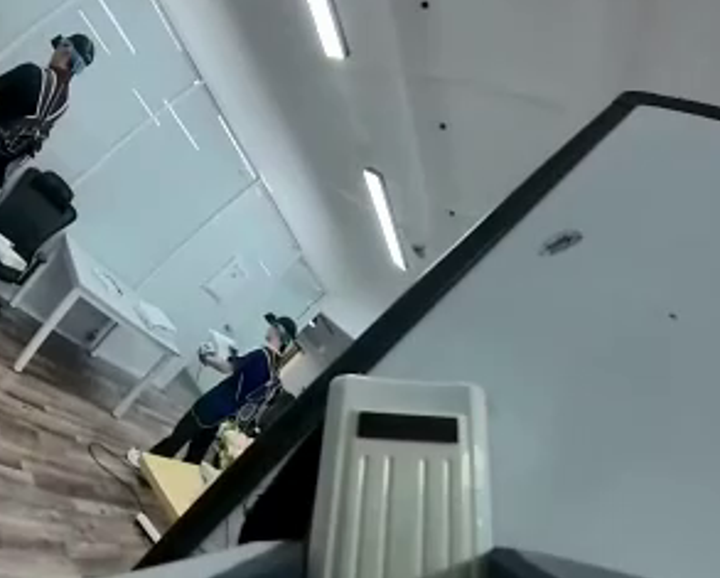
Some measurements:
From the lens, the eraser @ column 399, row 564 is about 0.080 metres away.
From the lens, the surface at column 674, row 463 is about 0.105 metres away.
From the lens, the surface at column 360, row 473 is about 0.095 metres away.
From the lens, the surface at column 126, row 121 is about 3.175 metres away.
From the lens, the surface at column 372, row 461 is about 0.097 metres away.
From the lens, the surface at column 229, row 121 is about 3.832 metres away.
